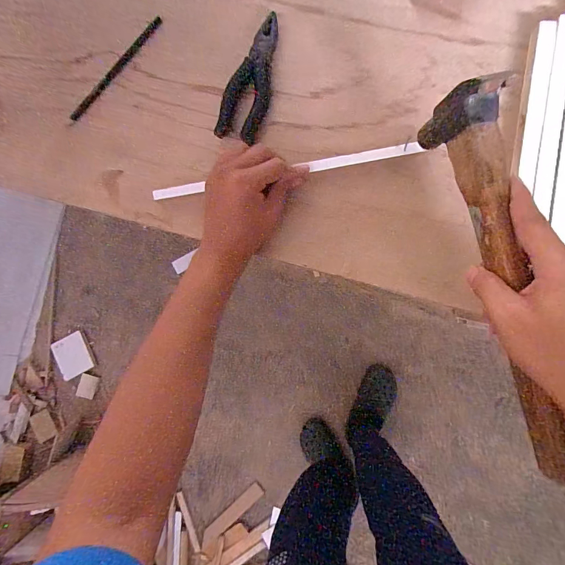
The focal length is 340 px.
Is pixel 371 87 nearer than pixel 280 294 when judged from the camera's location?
Yes

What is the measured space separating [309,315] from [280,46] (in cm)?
82.6

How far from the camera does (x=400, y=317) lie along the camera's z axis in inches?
41.17

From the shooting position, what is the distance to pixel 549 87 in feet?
1.09

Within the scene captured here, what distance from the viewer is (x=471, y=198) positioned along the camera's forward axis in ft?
0.86

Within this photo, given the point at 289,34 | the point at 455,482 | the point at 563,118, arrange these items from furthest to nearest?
the point at 455,482
the point at 289,34
the point at 563,118

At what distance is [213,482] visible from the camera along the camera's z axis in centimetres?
108.0

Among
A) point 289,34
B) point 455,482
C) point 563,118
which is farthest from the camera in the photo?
point 455,482

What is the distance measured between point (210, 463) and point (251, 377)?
11.73 inches

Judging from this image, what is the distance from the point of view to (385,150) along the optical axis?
0.35 meters

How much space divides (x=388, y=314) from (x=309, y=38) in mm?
830

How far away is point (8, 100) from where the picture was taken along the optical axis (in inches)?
17.52

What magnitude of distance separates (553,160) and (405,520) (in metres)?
0.65

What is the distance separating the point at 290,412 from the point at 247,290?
418mm

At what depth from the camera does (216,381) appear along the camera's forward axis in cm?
110.0

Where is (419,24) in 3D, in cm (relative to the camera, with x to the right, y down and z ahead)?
(14.8, -27.9, 36.6)

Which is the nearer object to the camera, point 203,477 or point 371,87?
point 371,87

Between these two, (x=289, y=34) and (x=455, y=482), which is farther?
(x=455, y=482)

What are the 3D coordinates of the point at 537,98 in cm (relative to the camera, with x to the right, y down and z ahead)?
(25.2, -18.2, 33.3)

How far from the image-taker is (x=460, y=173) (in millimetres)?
264

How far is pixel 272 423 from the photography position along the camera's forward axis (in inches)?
43.04

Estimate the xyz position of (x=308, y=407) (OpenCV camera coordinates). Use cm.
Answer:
(8.3, 39.8, 107.3)

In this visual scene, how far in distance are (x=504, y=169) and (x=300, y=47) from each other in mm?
258
